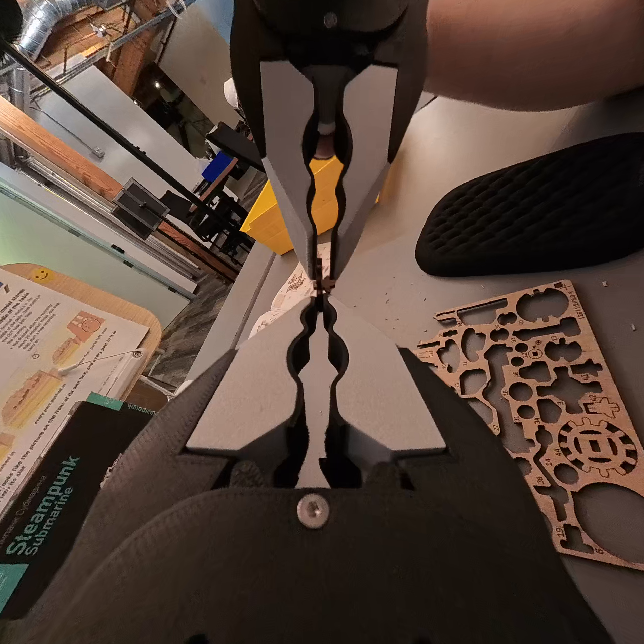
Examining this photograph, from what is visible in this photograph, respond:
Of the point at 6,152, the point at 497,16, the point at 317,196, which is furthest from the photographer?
the point at 6,152

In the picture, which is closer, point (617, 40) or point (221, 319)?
point (617, 40)

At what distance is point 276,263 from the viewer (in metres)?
0.62

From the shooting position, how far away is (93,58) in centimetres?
410.3

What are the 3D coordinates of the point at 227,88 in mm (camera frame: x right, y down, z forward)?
(-859, -2126, 2468)

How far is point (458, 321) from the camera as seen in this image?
237 millimetres

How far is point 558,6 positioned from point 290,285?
408 mm

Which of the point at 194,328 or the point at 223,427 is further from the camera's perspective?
the point at 194,328

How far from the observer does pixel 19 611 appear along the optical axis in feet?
0.82

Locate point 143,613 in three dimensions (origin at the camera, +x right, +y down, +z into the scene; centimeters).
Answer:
(-2.6, 4.2, 3.9)

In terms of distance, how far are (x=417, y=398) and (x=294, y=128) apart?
0.436ft

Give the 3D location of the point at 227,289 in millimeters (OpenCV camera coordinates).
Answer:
(-1125, -387, 3230)

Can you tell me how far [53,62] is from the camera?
3651mm

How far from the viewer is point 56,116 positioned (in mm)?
3838

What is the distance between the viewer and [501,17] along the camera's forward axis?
190 mm

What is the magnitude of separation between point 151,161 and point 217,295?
187.8 cm

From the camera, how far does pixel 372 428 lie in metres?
0.07

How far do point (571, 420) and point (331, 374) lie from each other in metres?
0.21

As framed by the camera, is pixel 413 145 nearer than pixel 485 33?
No

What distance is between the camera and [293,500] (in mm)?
52

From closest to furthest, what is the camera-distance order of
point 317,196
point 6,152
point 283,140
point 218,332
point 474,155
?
point 283,140
point 474,155
point 317,196
point 218,332
point 6,152

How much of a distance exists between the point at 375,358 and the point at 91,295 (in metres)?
0.51

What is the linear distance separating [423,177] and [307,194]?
1.136 ft
